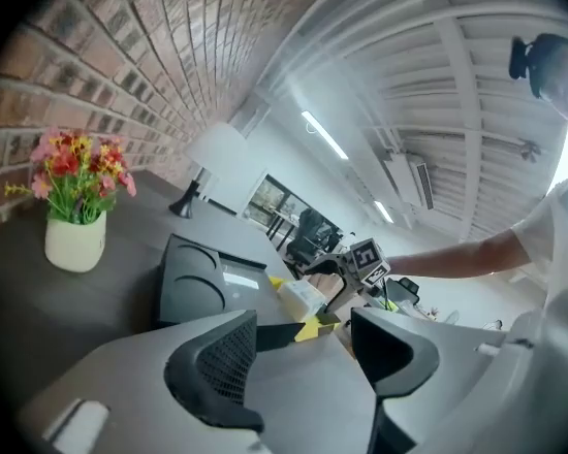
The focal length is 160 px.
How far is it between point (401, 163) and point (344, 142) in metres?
1.327

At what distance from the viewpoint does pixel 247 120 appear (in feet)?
9.892

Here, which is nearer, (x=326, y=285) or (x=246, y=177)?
(x=326, y=285)

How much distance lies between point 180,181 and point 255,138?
2061mm

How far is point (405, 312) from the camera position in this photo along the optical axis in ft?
3.383

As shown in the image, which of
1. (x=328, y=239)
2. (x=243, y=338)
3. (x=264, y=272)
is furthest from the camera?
(x=328, y=239)

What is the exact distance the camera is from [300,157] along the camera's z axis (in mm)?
3625

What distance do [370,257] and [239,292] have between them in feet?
0.901

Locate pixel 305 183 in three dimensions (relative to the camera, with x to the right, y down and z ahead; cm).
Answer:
(53.7, -114.1, 391.9)

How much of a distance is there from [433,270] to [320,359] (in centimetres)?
35.0

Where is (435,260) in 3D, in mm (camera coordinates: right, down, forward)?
(364, 82, 273)

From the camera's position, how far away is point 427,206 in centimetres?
234.1

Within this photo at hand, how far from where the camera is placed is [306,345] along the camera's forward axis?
0.322 metres

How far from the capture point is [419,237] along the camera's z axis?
325.7cm

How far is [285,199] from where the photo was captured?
3.989 metres

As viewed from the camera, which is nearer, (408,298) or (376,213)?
(408,298)

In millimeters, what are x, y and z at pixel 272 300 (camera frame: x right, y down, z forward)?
(-28, 160, 320)

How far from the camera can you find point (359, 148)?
2699 mm

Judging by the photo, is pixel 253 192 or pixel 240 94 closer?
pixel 240 94

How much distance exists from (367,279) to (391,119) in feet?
8.599

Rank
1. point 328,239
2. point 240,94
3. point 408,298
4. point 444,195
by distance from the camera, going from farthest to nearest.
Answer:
point 328,239 > point 444,195 > point 240,94 > point 408,298

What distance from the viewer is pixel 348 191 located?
434.7 centimetres

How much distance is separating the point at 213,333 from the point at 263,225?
4.051 m
